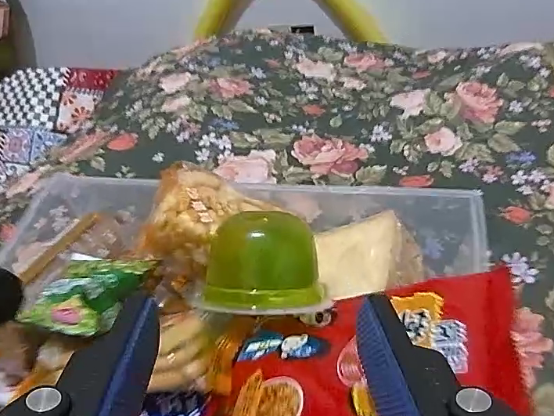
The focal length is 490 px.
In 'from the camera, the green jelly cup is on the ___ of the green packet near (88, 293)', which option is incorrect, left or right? Left.
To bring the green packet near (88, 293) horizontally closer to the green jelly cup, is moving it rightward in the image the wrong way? No.
